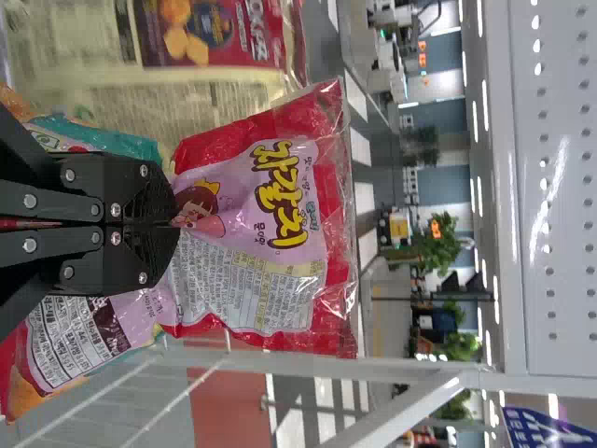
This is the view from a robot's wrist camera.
In this photo, of the spot at x=548, y=166 and the spot at x=313, y=319, the one closer to the camera is the spot at x=313, y=319.
Measured from the camera, the spot at x=530, y=360 is 27 cm away.
Looking at the spot at x=156, y=43 and the spot at x=232, y=286, the one further back is the spot at x=156, y=43.
